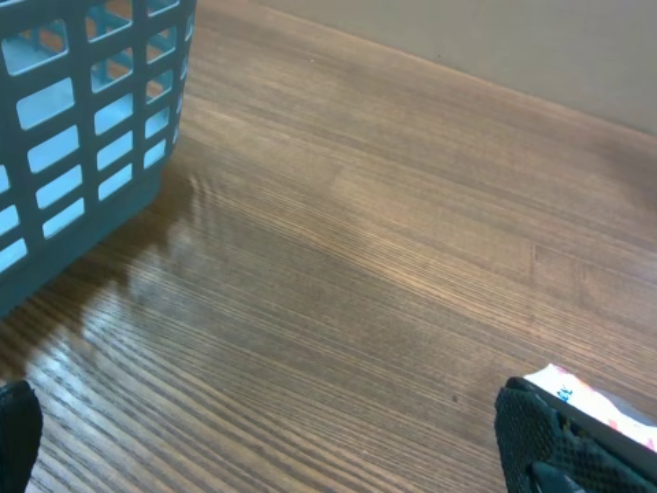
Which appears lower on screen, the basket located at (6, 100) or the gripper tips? the gripper tips
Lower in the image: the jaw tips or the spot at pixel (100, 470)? the spot at pixel (100, 470)
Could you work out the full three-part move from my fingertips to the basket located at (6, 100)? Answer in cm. 9.1 cm left, 5.1 cm up, 8.8 cm forward
